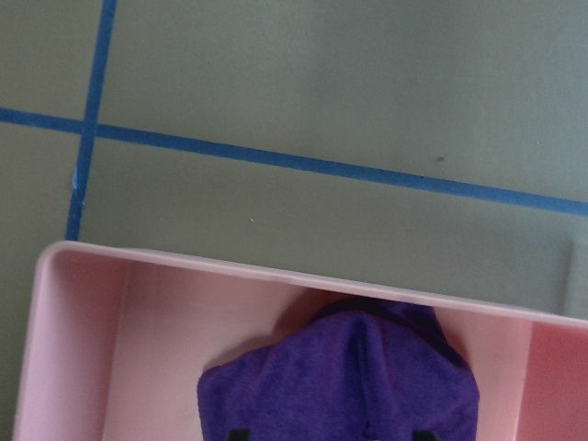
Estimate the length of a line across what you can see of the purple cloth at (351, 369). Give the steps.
Physical span ≈ 18.0 cm
Edges: (209, 369), (469, 369)
Span in pixels = 469 − 209 = 260 px
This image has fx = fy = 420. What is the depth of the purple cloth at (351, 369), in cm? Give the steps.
Depth = focal length × physical span ÷ span in pixels = 420 × 18.0 ÷ 260 = 29.1 cm
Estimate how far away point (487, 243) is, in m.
0.319
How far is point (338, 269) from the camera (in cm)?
31.5
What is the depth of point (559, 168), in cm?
32.2
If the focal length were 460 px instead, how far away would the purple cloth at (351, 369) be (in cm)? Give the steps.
Depth = focal length × physical span ÷ span in pixels = 460 × 18.0 ÷ 260 = 31.8 cm
